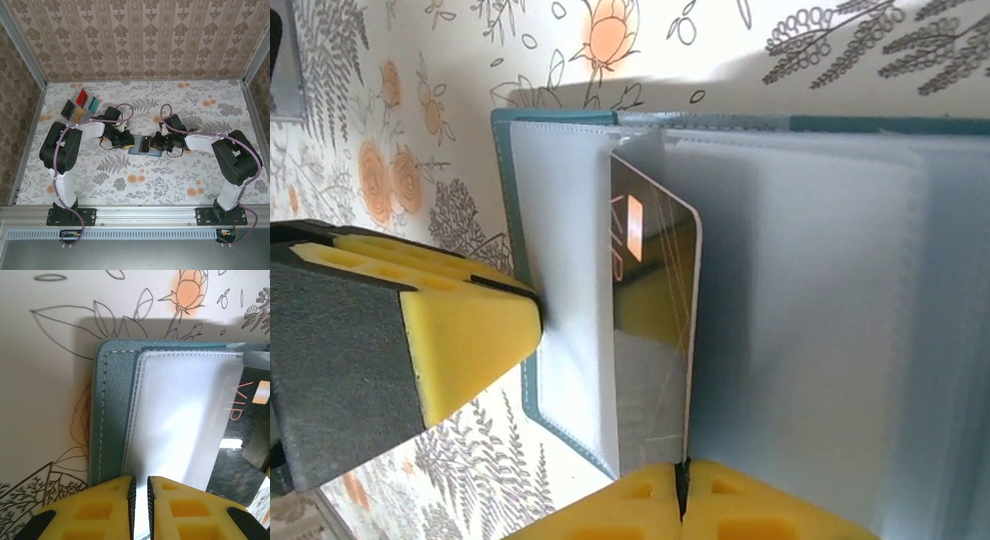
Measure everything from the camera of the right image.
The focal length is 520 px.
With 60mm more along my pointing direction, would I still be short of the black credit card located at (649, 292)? Nope.
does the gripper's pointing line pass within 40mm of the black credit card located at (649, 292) Yep.
